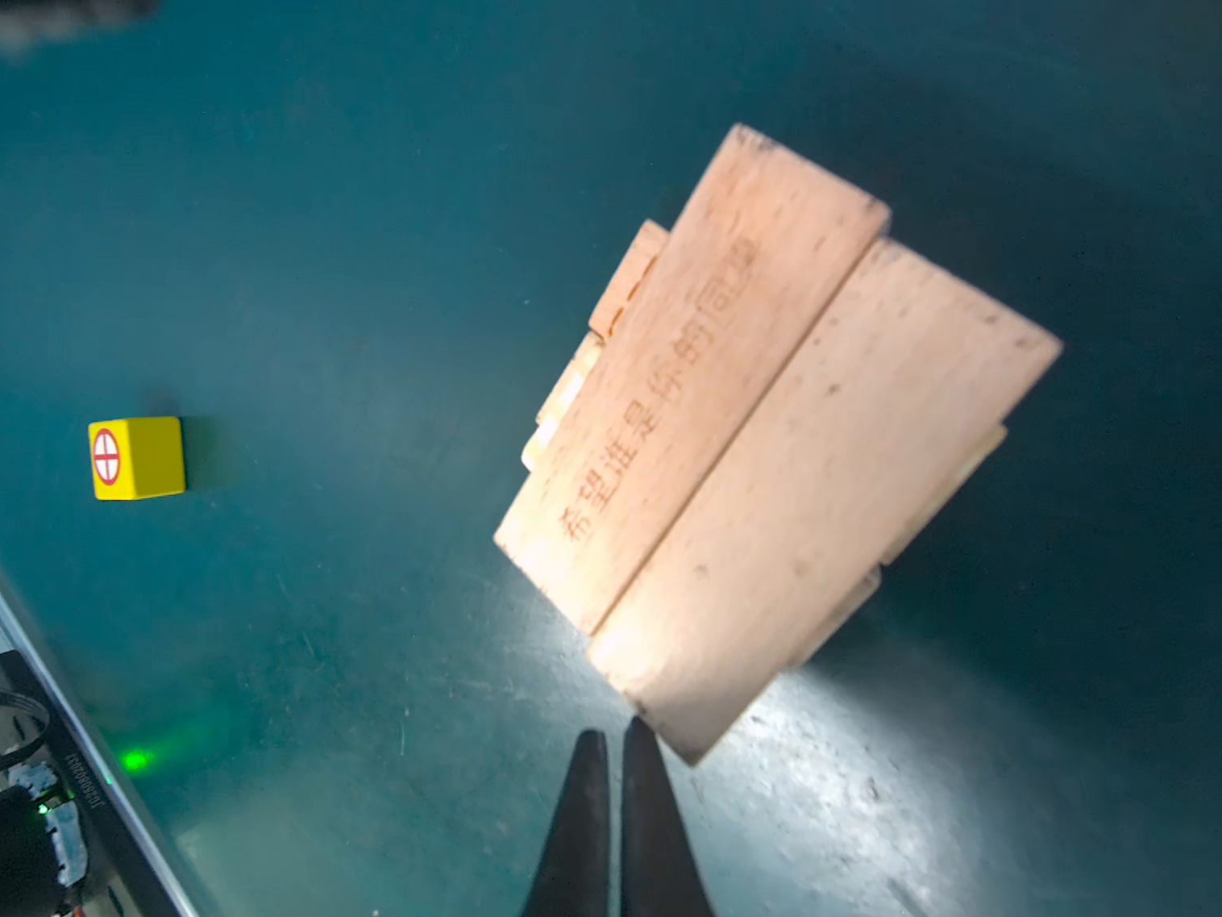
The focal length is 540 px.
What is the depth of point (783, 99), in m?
0.114
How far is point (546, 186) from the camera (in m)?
0.140
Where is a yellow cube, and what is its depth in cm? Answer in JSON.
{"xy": [135, 448], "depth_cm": 20.7}
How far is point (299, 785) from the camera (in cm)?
20.3
